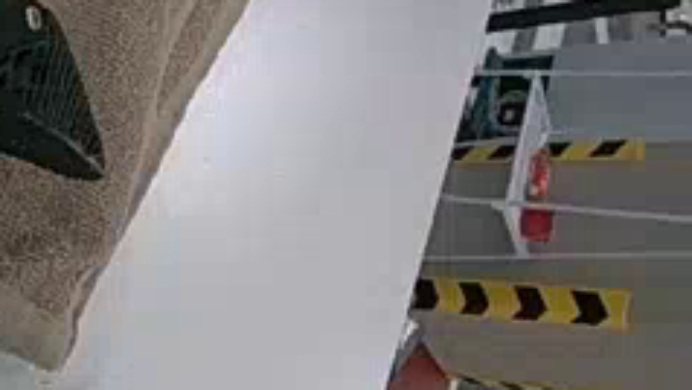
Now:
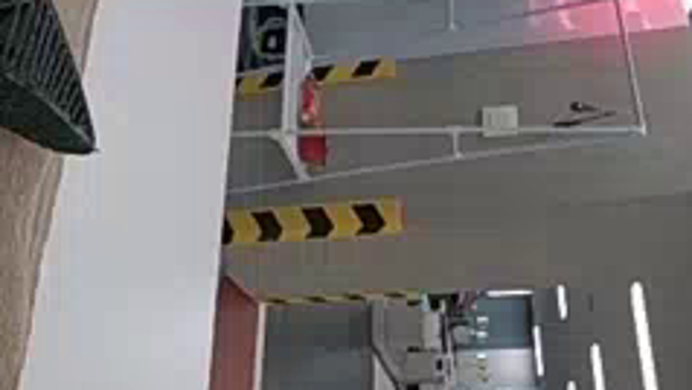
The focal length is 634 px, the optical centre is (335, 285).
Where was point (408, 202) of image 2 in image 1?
[638, 296]
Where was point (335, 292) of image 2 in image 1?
[536, 382]
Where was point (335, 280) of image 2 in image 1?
[539, 369]
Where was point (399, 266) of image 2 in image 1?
[617, 367]
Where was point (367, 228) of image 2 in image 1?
[586, 318]
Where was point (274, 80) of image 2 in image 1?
[506, 151]
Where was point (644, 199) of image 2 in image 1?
out of view
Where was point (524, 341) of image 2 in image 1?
out of view
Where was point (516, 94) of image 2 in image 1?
out of view
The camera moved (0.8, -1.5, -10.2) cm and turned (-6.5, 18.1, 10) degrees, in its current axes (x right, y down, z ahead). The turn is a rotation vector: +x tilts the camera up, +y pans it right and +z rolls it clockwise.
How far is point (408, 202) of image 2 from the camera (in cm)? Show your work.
Same point in image 1: (638, 296)
Lens distortion: small
Without the rotation = (638, 296) rotated by (6.5, -18.1, -10) degrees = (412, 194)
Parallax in y = 194 - 202 = -8 px, too small to triangulate
Depth by eye ≈ 224.2 cm
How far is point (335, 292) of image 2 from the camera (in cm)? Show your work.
Same point in image 1: (536, 382)
Lens distortion: small
Without the rotation = (536, 382) rotated by (6.5, -18.1, -10) degrees = (336, 289)
Parallax in y = 289 - 292 = -3 px, too small to triangulate
Depth by eye ≈ 291.9 cm
